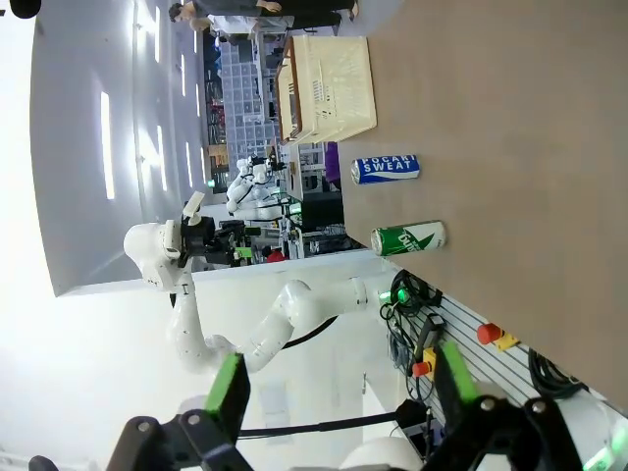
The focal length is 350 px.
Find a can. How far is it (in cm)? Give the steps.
Pixel: (389, 167)
Edge pixels: (384, 156), (387, 180)
Apparent size = √((387 - 384)² + (180 - 156)²) = 24 px
True size ≈ 5.0 cm
Depth = focal length × true size / apparent size = 350 × 5.0 / 24 = 72.9 cm
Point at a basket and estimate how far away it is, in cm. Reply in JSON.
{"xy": [326, 102], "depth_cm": 83.4}
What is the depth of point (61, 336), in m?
1.854
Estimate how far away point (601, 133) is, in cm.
27.1
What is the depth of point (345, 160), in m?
1.183
